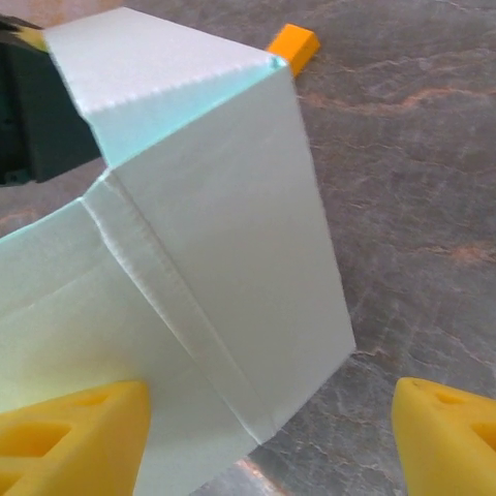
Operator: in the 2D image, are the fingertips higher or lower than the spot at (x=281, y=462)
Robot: higher
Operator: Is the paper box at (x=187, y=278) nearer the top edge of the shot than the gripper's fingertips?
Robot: yes
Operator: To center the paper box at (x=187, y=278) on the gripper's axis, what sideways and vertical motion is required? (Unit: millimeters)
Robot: 18 mm to the left; 27 mm up
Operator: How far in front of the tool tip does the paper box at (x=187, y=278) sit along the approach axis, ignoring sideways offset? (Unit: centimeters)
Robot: 0.8 cm
